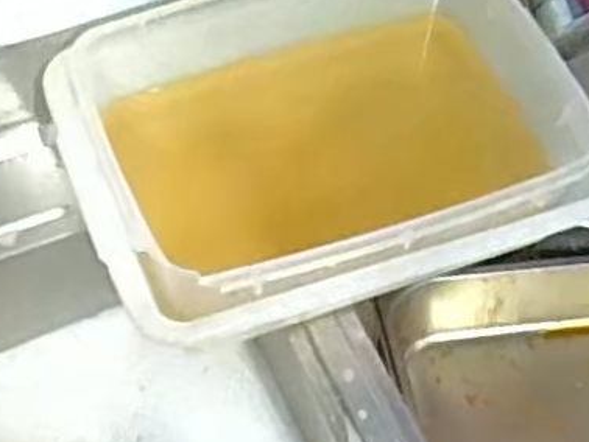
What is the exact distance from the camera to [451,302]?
842mm

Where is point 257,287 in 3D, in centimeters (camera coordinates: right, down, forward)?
(-2.1, 3.9, 57.2)

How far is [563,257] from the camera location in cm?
87.4

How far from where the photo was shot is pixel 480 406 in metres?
0.818

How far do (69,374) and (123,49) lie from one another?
267 millimetres

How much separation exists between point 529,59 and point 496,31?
3.6cm

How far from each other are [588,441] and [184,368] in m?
0.327

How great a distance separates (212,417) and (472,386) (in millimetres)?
226

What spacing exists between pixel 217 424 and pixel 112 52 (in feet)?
0.970

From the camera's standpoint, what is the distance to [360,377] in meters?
0.638

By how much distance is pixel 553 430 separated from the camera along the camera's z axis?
2.601 feet

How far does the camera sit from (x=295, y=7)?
69.1 centimetres

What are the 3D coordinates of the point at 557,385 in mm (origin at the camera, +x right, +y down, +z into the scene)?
(221, 138, 824)

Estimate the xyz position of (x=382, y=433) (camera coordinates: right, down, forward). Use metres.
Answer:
(0.056, 0.135, 0.620)

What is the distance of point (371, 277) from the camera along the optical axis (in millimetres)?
596

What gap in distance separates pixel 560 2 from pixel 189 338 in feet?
1.219

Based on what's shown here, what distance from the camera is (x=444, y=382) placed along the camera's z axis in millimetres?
837

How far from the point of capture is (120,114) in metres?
0.694
